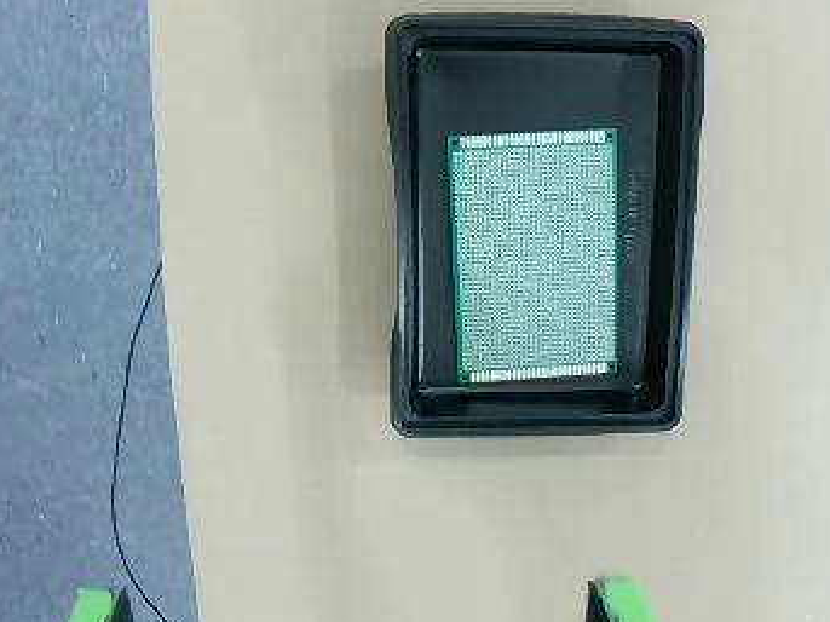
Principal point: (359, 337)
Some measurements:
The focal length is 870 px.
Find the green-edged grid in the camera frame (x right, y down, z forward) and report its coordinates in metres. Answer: [0.081, -0.066, 0.397]
